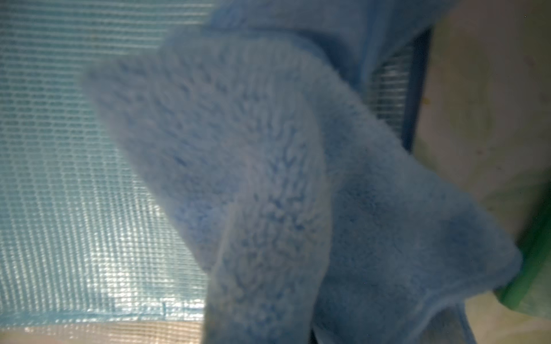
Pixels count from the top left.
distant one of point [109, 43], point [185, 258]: Point [185, 258]
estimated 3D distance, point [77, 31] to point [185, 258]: 10.7 centimeters
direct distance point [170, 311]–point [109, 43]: 13.0 centimeters
